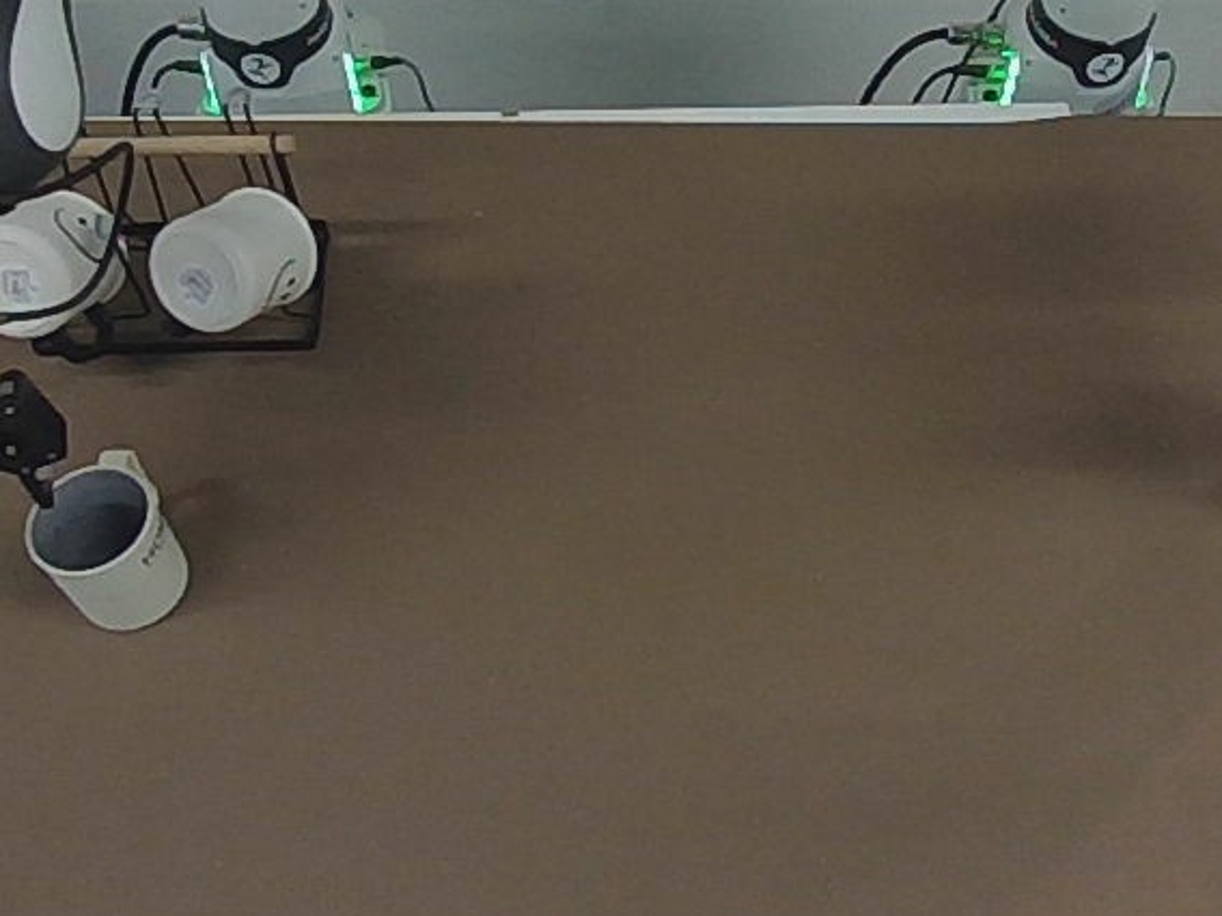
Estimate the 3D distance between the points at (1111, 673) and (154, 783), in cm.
65.7
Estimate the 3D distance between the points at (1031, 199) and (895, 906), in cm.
64.0
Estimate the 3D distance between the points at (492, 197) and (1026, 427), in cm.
50.9
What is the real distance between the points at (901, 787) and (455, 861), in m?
0.296
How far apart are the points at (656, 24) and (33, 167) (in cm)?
137.7
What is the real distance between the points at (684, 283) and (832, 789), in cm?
44.9
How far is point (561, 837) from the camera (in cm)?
85.9
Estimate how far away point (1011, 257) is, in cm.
116.2
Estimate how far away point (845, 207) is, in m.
1.191
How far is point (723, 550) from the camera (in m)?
0.987
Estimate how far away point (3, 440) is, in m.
0.786
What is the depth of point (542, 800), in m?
0.874
